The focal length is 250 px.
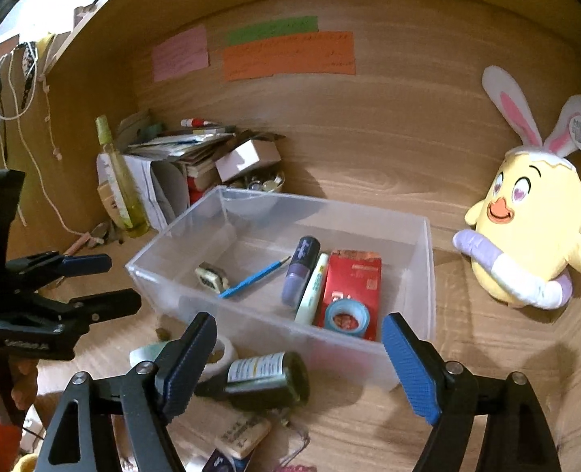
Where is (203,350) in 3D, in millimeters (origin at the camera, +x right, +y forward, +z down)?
(-35, 88, 45)

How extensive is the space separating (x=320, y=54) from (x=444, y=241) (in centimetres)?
31.6

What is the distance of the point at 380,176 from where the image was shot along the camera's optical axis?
34.2 cm

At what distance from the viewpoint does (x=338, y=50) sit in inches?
10.29

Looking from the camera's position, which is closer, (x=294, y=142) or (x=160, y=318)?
(x=160, y=318)

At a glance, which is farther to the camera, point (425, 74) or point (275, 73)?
point (275, 73)

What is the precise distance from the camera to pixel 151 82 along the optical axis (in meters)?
0.395

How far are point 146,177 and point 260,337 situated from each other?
10.83 inches

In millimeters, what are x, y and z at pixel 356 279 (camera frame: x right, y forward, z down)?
(65, 239, 42)

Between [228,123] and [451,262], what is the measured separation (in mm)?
405

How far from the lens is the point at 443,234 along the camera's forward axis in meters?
0.327

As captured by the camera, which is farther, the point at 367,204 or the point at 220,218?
the point at 367,204

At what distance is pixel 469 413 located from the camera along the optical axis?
4.3cm

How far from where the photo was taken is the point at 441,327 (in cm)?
20.6

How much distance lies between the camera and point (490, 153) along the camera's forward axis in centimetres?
24.3

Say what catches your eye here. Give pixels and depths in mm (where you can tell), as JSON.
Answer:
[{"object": "dark cap", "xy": [306, 251], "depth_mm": 272}, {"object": "dark card", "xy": [225, 468]}, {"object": "wooden desk", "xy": [383, 178], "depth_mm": 341}]

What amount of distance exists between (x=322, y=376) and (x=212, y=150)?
0.322m

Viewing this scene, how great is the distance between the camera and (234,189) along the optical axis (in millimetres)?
309
